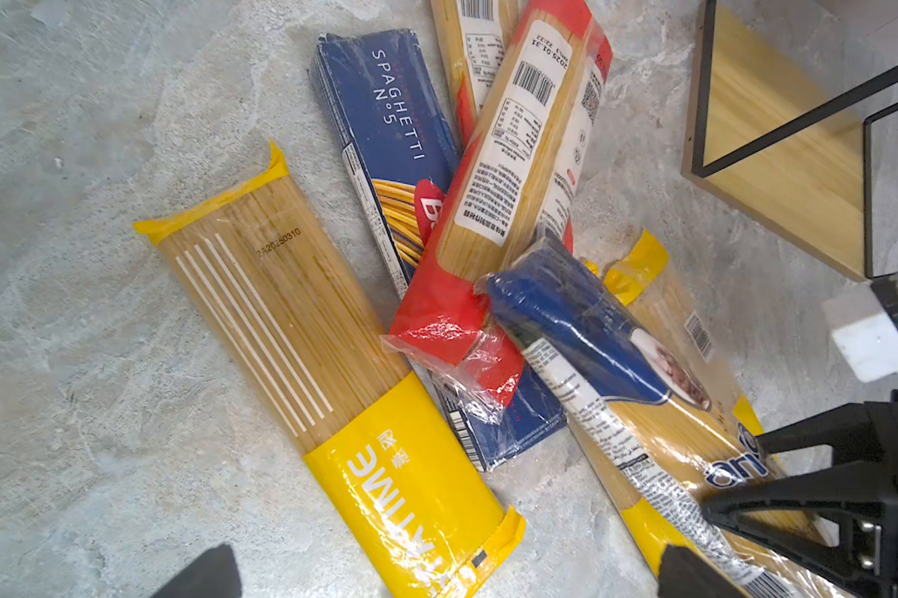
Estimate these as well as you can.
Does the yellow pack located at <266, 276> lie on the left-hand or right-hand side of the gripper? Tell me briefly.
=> Left, judging by the image.
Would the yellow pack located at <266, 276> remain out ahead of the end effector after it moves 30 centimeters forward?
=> no
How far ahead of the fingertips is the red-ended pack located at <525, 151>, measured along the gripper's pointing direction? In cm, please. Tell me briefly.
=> 23.6 centimeters more.
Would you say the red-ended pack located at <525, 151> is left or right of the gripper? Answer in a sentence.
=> I'd say right.
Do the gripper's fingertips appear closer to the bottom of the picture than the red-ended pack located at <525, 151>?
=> Yes.
